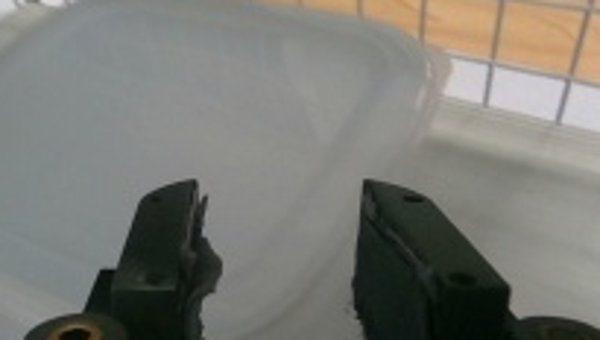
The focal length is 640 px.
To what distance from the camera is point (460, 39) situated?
13.18 inches

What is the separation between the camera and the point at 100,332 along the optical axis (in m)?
0.07

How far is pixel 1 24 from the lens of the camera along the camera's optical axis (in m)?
0.34

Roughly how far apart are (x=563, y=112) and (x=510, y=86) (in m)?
0.03

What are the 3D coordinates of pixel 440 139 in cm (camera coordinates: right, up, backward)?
(5.0, 1.1, -23.6)

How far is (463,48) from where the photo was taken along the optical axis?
1.083ft

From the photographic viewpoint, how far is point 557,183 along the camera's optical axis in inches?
8.52

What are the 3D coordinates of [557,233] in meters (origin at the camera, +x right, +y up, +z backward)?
(0.077, -0.019, -0.202)

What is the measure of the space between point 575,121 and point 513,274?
84 millimetres

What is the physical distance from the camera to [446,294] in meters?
0.07

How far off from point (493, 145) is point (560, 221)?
1.52 inches

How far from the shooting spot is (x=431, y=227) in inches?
3.48

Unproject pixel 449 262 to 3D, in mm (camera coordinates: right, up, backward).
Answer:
(18, -11, -78)

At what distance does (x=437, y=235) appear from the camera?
3.37 inches

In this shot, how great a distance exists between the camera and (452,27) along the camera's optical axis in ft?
1.12
